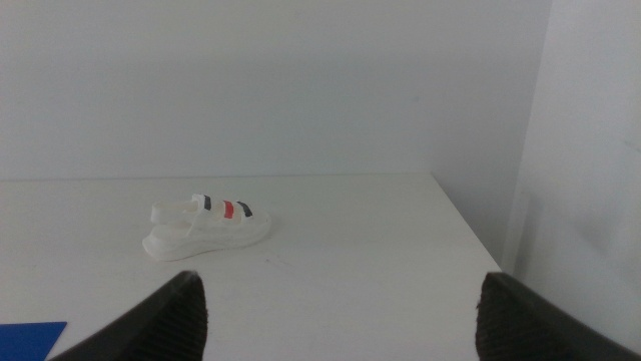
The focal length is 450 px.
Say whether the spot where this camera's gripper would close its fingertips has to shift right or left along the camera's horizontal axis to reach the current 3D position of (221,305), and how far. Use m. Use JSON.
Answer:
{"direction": "left", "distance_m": 0.087}

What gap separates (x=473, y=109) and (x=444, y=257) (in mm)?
271

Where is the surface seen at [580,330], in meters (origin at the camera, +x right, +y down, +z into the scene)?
(0.051, 0.028, 0.086)

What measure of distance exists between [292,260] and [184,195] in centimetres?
21.7

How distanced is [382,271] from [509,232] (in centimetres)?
36.0

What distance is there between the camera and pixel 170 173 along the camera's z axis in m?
0.650

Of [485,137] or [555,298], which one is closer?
[555,298]

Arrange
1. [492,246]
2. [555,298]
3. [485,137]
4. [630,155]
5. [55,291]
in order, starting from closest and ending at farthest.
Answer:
[55,291]
[630,155]
[555,298]
[485,137]
[492,246]

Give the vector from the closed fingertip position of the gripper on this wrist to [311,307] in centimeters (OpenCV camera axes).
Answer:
(-0.9, 7.5, 27.1)

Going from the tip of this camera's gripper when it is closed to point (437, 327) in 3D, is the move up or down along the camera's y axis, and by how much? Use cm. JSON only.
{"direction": "down", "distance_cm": 8.5}

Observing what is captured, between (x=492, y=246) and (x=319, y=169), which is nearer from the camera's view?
(x=319, y=169)

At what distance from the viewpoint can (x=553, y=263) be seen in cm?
59.6

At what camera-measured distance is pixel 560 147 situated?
57.5cm

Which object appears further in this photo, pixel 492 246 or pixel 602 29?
pixel 492 246

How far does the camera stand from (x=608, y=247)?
0.492 meters

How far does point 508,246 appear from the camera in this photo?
714 mm

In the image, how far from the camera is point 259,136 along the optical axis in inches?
25.12

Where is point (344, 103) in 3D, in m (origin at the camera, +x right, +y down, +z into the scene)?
(0.042, -0.109, 0.627)

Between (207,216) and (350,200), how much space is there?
20.4cm

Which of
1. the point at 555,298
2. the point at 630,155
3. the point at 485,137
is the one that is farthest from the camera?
the point at 485,137

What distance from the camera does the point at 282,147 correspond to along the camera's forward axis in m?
0.648

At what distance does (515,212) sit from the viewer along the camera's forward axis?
69.0 cm

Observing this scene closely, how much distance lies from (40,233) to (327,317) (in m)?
0.345

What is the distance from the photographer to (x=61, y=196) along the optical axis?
1.948 ft

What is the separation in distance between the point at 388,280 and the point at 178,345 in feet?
1.152

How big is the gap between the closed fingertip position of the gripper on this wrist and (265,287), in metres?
0.308

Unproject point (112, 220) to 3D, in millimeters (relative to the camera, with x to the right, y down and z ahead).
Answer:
(-237, 44, 536)
